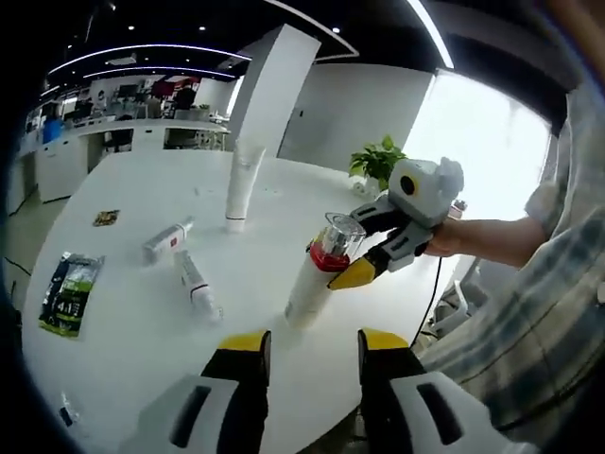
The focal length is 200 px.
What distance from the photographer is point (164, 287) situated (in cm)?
22.2

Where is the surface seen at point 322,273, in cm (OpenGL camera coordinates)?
(1.2, -3.5, -20.1)

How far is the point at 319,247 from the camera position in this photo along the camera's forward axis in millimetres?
198

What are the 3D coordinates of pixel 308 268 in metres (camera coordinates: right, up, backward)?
(-0.003, -0.030, -0.209)

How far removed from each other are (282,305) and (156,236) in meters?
0.237

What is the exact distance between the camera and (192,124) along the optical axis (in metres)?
1.935

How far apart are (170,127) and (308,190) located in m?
2.016

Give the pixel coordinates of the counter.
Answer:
[123,331]

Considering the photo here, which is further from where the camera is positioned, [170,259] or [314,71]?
[314,71]

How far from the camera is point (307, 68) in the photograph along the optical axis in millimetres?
2107

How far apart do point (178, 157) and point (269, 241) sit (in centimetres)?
68.0

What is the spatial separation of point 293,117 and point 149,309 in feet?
12.528

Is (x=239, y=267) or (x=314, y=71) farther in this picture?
(x=314, y=71)

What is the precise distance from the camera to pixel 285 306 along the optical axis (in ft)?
0.844

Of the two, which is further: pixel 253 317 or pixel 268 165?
pixel 268 165

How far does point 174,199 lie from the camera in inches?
16.32

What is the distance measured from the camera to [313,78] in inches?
109.84

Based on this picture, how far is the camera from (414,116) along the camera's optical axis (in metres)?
1.883
